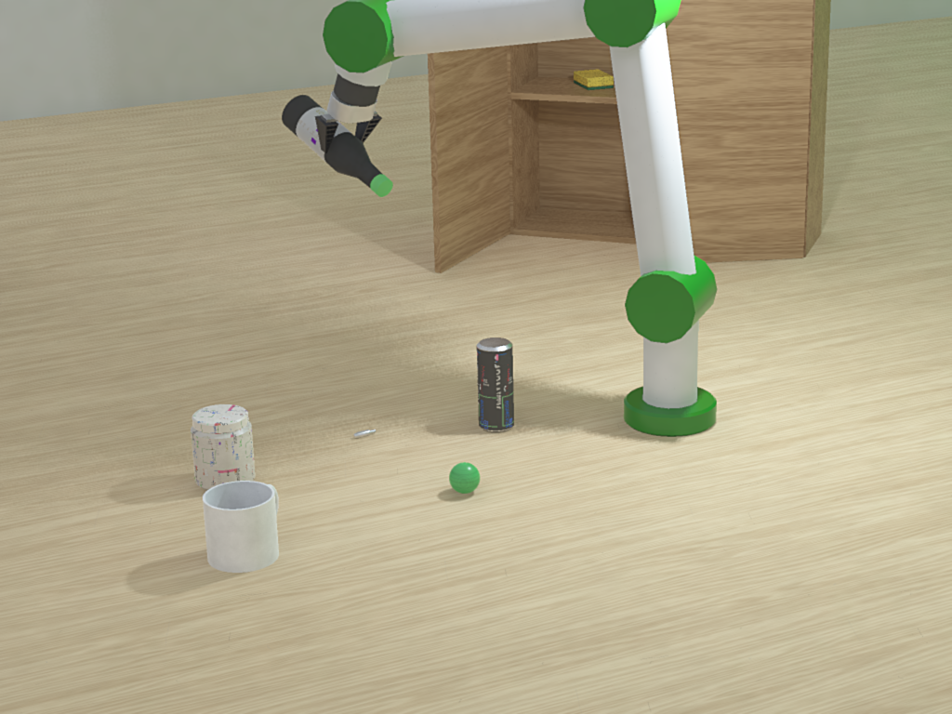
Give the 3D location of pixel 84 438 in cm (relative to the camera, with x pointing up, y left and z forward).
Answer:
(-12.1, 58.4, 265.3)

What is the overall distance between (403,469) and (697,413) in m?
0.442

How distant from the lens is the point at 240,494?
228.0 cm

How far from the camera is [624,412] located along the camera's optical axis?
265.2 centimetres

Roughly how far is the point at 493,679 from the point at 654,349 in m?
0.770

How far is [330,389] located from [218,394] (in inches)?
6.93

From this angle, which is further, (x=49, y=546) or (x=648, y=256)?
(x=648, y=256)

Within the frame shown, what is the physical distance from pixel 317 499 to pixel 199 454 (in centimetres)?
17.5

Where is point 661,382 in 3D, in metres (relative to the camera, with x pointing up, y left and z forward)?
(-0.037, -0.271, 2.603)

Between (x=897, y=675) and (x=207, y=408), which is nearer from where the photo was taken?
(x=897, y=675)

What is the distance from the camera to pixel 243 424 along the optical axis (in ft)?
8.000

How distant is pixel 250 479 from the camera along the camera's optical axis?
246.8cm

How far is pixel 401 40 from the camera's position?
2.572m

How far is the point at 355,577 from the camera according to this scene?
2200 millimetres

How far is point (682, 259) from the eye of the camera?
2545 millimetres

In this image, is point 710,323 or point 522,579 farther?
point 710,323

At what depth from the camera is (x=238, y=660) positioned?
79.26 inches
